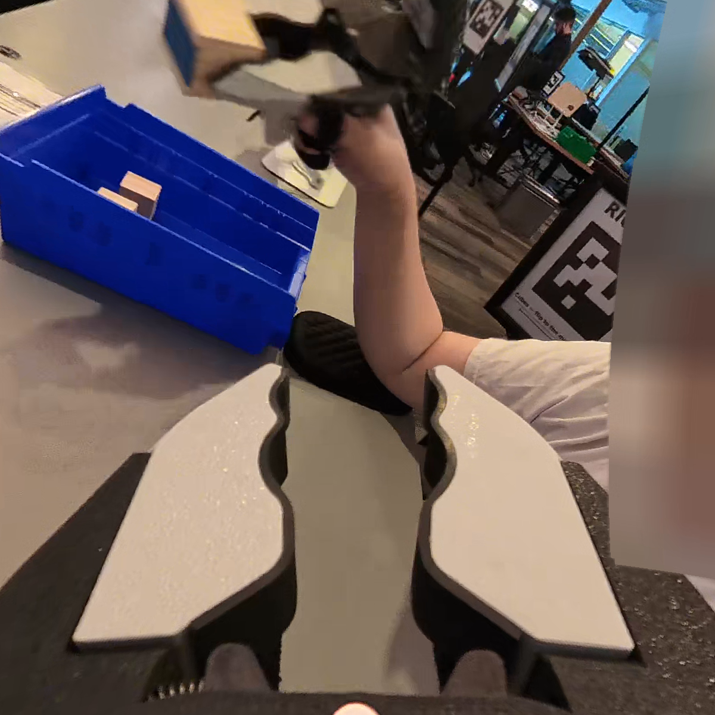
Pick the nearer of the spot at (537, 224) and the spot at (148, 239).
The spot at (148, 239)
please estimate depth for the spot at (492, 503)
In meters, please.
0.081 meters
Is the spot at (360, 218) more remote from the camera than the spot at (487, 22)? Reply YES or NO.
NO
